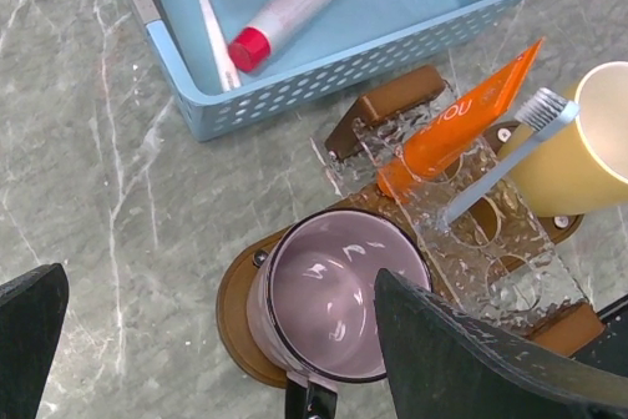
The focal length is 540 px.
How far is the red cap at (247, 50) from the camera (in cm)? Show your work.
Physical span ≈ 3.0 cm
Endpoints: (235, 63), (263, 35)
Apparent span = √((263 - 235)² + (63 - 35)²) = 40 px
Distance from the camera = focal length · physical span / apparent span = 540 · 3.0 / 40 = 40.5 cm
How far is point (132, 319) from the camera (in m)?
0.362
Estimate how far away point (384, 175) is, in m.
0.329
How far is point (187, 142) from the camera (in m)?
0.402
